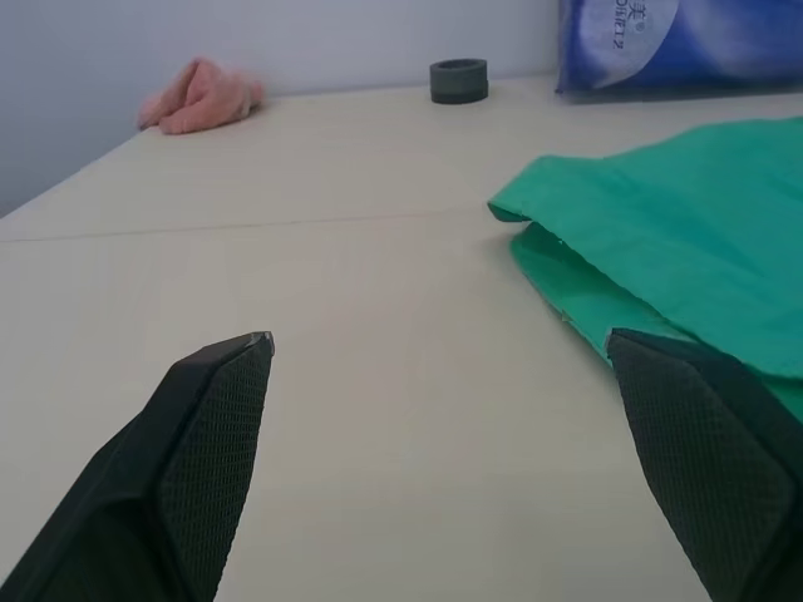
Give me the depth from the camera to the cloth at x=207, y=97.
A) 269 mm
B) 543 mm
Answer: B)
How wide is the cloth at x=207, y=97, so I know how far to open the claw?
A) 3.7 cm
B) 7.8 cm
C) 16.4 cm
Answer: B)
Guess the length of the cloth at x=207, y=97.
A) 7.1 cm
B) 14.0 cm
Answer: B)
